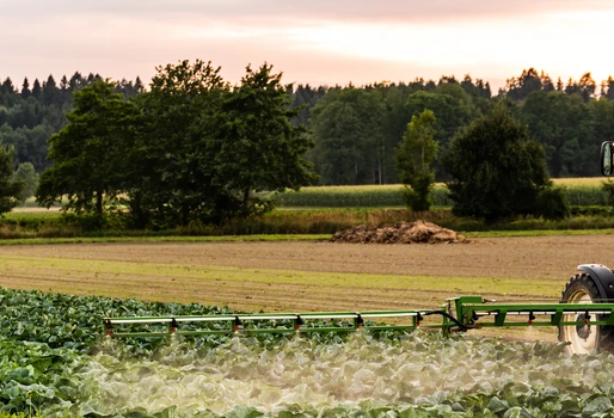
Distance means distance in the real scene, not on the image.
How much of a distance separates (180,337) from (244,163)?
59087 mm

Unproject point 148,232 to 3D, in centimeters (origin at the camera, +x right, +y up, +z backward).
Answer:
(-915, -137, -7144)

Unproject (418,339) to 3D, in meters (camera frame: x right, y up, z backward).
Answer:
(1.29, -1.51, -13.98)

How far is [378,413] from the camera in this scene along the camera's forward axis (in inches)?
368

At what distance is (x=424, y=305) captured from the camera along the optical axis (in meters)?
22.8

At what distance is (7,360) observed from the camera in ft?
44.4

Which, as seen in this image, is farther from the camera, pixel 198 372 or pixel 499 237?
pixel 499 237

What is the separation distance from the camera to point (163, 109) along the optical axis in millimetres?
80584

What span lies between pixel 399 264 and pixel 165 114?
4357 cm

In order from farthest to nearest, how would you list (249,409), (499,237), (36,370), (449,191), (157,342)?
(449,191) > (499,237) > (157,342) > (36,370) > (249,409)

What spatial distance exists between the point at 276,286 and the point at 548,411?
20.6 m

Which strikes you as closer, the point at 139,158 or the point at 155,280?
the point at 155,280

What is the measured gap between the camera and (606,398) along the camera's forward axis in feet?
31.4

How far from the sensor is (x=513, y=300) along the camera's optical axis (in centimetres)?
2321

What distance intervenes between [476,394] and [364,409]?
1153 millimetres

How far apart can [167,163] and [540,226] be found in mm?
23990

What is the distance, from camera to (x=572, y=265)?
3594 centimetres

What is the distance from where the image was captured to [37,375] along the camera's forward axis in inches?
474

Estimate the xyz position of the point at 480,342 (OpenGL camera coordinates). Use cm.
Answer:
(216, -166, -1501)

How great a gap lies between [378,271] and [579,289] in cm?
2109

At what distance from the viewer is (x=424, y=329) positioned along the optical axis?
16621mm

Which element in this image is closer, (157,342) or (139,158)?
(157,342)

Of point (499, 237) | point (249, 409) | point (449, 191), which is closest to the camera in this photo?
point (249, 409)
